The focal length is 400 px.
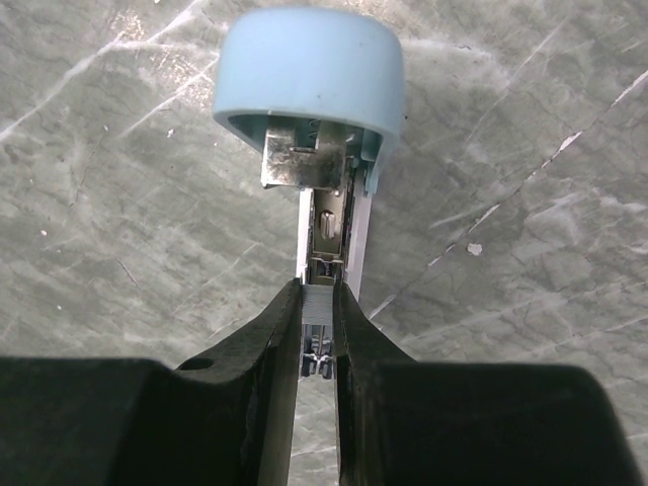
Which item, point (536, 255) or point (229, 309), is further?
point (229, 309)

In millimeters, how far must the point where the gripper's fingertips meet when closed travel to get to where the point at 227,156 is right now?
72

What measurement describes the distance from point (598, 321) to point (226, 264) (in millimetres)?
179

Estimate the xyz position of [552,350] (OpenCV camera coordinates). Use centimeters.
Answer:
(10.9, 5.4, 19.5)

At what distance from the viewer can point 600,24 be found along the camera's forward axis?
0.140 meters

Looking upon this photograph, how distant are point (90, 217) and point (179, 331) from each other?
73 mm

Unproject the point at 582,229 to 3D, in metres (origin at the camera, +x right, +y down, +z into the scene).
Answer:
(0.108, -0.005, 0.170)

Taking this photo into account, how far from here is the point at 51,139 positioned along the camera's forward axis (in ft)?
0.584

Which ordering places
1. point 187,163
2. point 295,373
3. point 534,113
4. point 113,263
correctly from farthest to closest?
point 113,263 > point 187,163 > point 534,113 > point 295,373

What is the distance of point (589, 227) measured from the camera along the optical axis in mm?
169

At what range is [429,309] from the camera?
0.193 meters

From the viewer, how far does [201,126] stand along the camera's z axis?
0.553 ft

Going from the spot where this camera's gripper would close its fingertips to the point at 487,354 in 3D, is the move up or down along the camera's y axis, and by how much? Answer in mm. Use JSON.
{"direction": "down", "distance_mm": 39}

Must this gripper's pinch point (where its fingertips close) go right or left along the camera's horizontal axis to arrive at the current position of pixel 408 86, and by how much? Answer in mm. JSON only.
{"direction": "right", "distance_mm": 35}

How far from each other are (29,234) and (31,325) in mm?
59

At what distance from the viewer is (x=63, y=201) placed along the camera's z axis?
0.190 meters

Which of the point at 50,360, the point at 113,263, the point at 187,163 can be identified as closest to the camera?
the point at 50,360

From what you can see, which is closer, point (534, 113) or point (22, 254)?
point (534, 113)

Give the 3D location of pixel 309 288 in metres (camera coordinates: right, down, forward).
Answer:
(-0.009, 0.019, 0.160)

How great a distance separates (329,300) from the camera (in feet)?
0.524

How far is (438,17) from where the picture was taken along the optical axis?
0.473 feet

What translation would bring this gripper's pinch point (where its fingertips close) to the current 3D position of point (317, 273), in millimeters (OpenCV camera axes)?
(0, -5, 16)

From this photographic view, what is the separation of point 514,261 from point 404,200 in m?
0.058

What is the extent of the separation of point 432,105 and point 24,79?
6.76 inches

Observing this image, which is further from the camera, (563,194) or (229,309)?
(229,309)

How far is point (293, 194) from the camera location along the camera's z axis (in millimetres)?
177

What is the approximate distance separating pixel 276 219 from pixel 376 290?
0.189 feet
